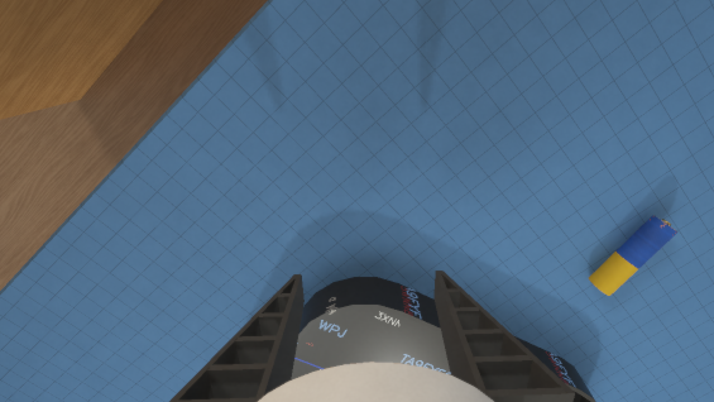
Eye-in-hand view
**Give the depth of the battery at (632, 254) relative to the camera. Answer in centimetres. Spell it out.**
twenty-one centimetres

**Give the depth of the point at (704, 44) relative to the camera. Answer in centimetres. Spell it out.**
eighteen centimetres

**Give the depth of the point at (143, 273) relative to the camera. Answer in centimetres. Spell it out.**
twenty-four centimetres

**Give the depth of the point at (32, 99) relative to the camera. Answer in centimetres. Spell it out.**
seventy-five centimetres

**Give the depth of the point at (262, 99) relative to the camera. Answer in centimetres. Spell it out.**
nineteen centimetres

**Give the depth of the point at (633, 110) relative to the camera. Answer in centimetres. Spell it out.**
nineteen centimetres

